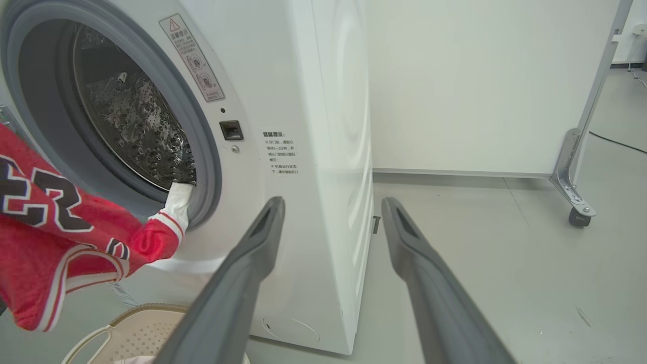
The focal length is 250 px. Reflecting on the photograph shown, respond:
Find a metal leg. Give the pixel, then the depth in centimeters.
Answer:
(563, 164), 77.0 centimeters

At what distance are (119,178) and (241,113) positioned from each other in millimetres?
379

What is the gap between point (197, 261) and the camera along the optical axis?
0.447m

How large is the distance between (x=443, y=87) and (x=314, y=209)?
70.6cm

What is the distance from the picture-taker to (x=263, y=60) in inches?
8.22

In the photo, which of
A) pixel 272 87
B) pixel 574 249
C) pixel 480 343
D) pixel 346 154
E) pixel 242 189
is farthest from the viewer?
pixel 574 249

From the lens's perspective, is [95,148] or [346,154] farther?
[95,148]

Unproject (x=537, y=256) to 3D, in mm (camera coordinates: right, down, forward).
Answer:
(588, 152, 644)

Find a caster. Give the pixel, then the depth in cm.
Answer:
(579, 217), 68.0 cm

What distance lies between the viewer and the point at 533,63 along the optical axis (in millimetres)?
654

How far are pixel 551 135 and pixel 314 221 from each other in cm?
88.0

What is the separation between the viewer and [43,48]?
310 mm

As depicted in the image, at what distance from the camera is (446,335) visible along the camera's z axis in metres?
0.058

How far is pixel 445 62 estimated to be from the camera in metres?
0.716

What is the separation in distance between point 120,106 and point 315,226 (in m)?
0.415

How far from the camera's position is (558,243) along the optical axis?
665 mm

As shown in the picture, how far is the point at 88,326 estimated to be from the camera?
2.161 feet

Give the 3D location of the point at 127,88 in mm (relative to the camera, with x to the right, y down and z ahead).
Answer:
(-321, -187, 410)

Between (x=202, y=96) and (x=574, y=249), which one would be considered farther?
(x=574, y=249)
